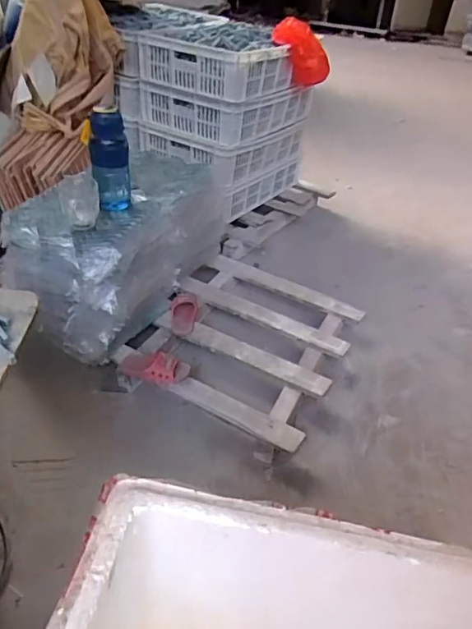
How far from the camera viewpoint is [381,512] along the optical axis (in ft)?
3.200

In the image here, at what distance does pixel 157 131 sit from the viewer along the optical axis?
5.885ft

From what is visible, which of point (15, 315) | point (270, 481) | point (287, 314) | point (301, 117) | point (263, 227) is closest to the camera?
point (15, 315)

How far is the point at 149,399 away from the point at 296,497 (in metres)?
0.407

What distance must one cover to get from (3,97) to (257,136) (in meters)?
0.941

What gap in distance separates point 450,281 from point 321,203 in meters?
0.693

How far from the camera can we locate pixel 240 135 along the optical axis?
1742 mm

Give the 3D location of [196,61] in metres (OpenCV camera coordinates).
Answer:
(-0.132, -0.835, 1.633)

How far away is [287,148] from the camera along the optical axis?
206.4 cm

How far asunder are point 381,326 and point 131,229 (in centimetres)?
81.9

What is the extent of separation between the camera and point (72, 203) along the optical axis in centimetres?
95.7

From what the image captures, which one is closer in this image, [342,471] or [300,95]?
[342,471]

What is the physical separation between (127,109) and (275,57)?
0.545m

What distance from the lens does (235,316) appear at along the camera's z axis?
1344mm

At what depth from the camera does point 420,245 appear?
6.789 ft

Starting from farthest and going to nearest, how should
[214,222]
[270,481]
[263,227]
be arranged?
[263,227] → [214,222] → [270,481]

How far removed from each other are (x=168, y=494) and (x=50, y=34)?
1556mm

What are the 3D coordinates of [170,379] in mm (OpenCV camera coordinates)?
(-147, 147, 1112)

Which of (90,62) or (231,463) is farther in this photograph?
(90,62)

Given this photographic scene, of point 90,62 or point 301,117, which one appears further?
point 301,117

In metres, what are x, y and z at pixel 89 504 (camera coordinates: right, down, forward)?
(-0.289, 0.375, 0.975)

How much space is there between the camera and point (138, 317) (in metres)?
1.241

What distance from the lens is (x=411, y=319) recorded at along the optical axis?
1.566m
